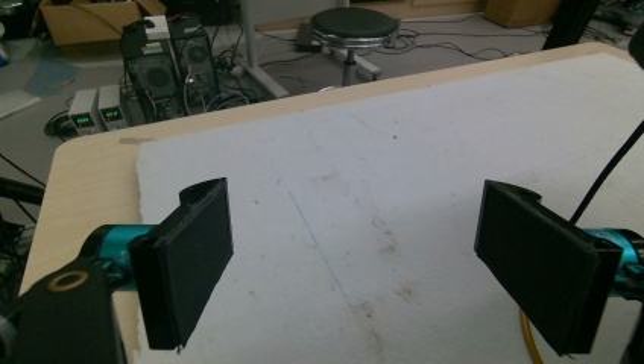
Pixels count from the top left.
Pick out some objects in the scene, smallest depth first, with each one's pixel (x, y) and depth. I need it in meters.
1. round black stool: [350, 29]; 1.114 m
2. black computer tower: [149, 65]; 1.285 m
3. black computer tower: [195, 62]; 1.528 m
4. cardboard box: [79, 21]; 1.961 m

